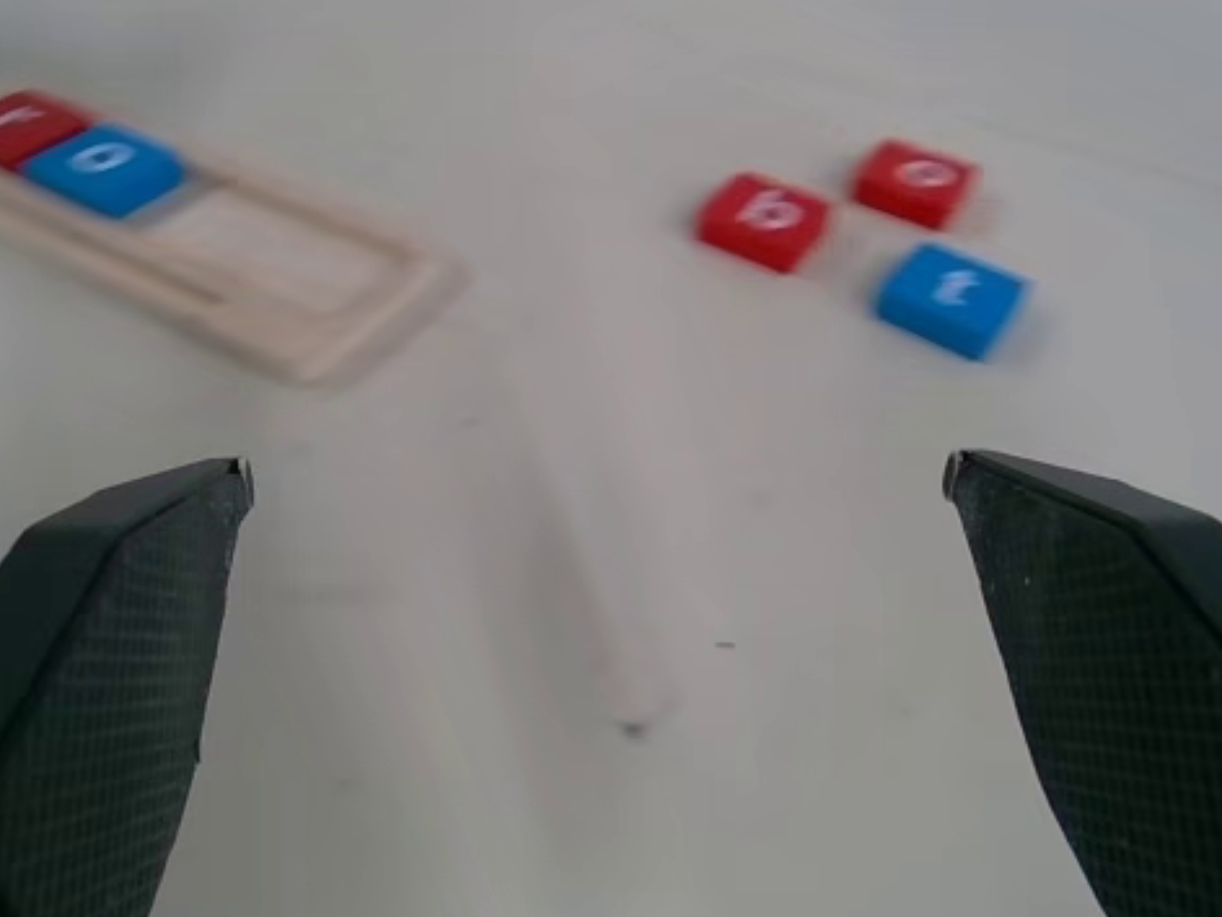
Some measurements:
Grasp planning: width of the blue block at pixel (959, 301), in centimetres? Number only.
3.2
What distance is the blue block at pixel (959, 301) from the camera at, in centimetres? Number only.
26.9
